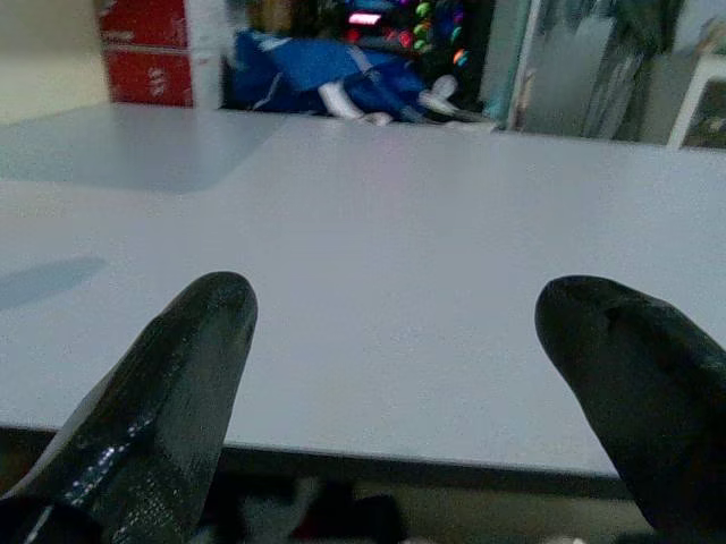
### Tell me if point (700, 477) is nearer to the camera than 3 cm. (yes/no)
no

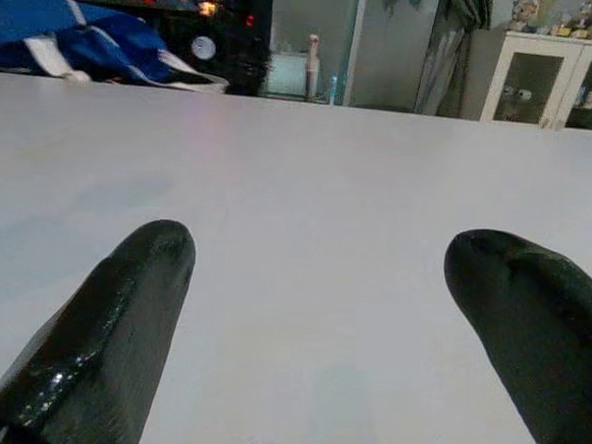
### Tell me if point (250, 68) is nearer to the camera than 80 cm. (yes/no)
no

